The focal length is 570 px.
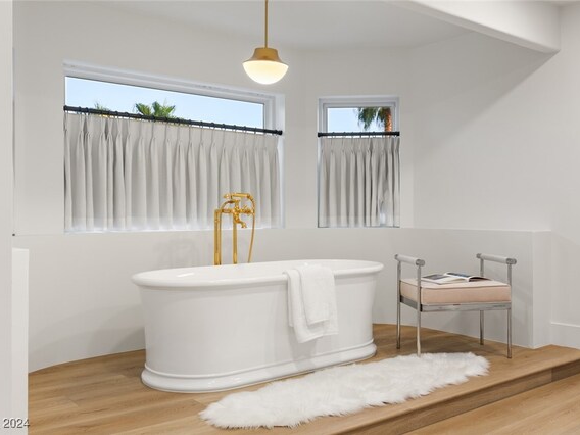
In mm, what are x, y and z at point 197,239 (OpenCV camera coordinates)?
(-712, 169, 4394)

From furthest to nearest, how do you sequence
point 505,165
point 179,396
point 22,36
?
point 505,165
point 22,36
point 179,396

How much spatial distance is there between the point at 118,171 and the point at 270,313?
5.38 ft

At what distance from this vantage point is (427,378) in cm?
328

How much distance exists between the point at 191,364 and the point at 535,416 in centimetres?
191

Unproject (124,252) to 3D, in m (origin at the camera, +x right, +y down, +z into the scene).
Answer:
(-1.18, 0.25, 4.05)

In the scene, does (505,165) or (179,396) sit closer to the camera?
(179,396)

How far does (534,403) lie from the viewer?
3281mm

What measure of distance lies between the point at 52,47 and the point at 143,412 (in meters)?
2.50

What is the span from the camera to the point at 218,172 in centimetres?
469

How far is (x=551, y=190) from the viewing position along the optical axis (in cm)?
415

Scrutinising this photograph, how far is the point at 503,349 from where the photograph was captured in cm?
405

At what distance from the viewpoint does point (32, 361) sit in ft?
11.8

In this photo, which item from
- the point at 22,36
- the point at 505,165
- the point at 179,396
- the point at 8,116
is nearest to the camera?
the point at 8,116

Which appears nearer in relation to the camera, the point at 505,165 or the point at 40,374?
the point at 40,374

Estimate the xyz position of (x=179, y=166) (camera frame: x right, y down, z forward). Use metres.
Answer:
(-0.86, -0.39, 4.43)

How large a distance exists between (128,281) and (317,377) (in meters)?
1.59

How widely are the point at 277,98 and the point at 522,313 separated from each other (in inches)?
107

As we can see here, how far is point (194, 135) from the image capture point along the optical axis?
14.9ft

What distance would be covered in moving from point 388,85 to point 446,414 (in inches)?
120

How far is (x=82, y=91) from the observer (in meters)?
4.17

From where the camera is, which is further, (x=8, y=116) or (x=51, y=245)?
(x=51, y=245)

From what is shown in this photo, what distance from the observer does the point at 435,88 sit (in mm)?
4928
